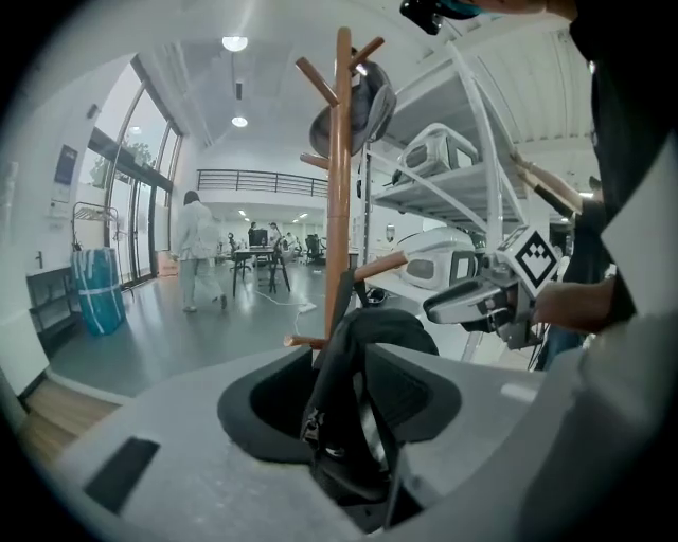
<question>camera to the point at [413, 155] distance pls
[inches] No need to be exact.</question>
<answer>I'd estimate 20 in.</answer>
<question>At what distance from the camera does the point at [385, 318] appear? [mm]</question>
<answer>Roughly 235 mm.</answer>
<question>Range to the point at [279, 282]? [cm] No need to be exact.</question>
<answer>325 cm.</answer>
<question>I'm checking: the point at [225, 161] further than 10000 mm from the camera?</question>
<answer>no</answer>
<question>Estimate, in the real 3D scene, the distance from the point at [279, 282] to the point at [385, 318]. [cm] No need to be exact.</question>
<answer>Around 331 cm, point to point.</answer>
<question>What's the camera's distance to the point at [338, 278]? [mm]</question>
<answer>Maybe 226 mm.</answer>
